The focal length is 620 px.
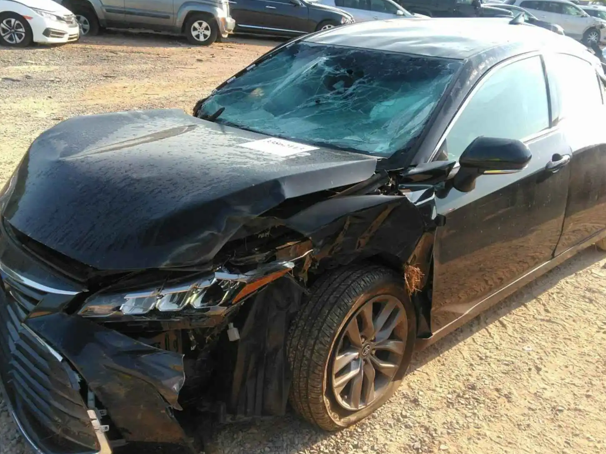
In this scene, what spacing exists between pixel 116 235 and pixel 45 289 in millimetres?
335

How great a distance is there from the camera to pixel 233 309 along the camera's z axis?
2240mm

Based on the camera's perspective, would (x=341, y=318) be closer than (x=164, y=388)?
No

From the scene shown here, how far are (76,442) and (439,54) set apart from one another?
2.63m

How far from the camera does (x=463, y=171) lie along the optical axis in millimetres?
2913

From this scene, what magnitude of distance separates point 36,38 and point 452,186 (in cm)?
1099

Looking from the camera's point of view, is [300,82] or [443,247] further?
[300,82]

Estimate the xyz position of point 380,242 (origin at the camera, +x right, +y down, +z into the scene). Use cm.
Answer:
(33, 7, 264)

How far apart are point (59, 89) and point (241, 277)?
25.5ft

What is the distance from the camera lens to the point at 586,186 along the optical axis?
153 inches

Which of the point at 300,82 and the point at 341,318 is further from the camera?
the point at 300,82

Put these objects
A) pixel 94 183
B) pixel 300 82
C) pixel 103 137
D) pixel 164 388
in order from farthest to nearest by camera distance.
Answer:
1. pixel 300 82
2. pixel 103 137
3. pixel 94 183
4. pixel 164 388

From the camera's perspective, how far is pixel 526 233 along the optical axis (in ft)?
11.4

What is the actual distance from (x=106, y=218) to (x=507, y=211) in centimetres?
204

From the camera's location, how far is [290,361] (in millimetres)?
2487

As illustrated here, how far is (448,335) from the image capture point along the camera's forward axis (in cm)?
368

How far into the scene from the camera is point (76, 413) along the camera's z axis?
83.0 inches

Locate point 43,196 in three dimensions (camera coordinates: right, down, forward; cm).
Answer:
(-108, -13, 255)

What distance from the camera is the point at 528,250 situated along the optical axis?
11.7 feet

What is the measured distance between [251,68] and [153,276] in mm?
2323

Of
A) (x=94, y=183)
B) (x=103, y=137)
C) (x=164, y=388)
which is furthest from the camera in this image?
(x=103, y=137)

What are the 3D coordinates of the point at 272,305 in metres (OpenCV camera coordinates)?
(-0.12, 0.31, 2.40)

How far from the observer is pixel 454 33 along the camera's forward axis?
3779 mm
